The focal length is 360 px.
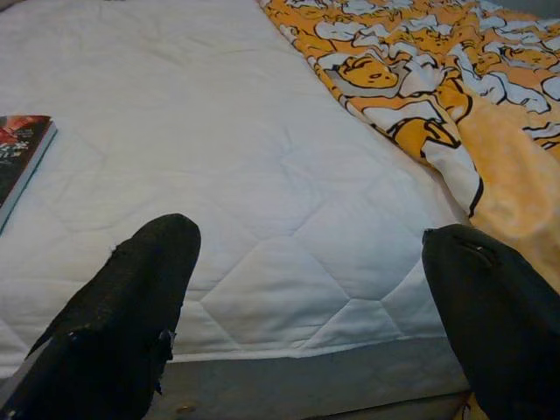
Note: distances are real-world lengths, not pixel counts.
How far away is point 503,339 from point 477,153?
0.432 metres

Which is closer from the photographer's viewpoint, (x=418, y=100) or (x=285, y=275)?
(x=285, y=275)

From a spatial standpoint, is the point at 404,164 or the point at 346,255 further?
the point at 404,164

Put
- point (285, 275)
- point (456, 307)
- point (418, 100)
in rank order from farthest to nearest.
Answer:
point (418, 100) → point (285, 275) → point (456, 307)

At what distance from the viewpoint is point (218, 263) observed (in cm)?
35.9

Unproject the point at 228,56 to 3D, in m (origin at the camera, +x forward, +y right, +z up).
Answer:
(0.733, -0.113, 0.318)

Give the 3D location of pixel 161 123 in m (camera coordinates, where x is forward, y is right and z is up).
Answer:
(0.515, -0.177, 0.125)

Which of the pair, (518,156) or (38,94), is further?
(38,94)

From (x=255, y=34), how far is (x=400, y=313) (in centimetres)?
73.0

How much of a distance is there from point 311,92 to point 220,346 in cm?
44.5

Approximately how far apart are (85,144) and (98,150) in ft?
0.080

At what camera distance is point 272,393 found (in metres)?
0.443

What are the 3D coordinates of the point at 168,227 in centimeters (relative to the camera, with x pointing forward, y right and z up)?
(8.8, -2.8, -0.4)

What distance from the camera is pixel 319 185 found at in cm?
43.2

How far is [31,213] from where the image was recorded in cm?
36.8

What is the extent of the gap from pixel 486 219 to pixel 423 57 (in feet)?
1.588

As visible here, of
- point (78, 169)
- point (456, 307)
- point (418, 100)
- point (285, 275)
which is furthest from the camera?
point (418, 100)

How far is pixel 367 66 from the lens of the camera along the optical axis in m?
0.673

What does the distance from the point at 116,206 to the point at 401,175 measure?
0.338 metres

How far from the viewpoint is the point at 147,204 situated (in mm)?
391

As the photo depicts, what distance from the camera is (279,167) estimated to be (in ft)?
1.487

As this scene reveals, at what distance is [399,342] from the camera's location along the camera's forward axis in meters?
0.416

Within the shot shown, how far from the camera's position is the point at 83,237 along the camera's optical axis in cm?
35.5
